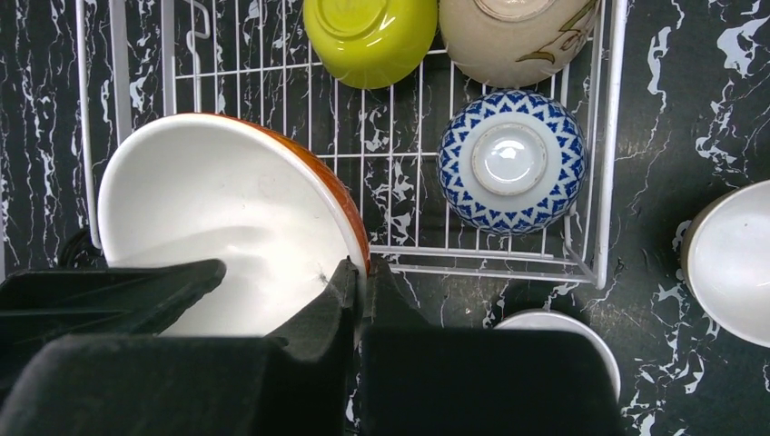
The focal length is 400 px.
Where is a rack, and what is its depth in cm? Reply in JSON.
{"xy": [420, 236], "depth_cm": 39.2}
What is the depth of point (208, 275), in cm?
16.1
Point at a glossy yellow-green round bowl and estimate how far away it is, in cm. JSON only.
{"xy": [370, 35], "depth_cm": 29.2}
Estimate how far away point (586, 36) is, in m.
0.275
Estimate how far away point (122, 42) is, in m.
0.351
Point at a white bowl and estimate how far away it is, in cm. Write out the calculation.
Location: (725, 244)
Edge pixels: (725, 195), (725, 328)
Apparent size = 328 - 195 = 133 px
Physical size ≈ 9.2 cm
Depth = focal length · physical size / apparent size = 400 · 9.2 / 133 = 27.7 cm
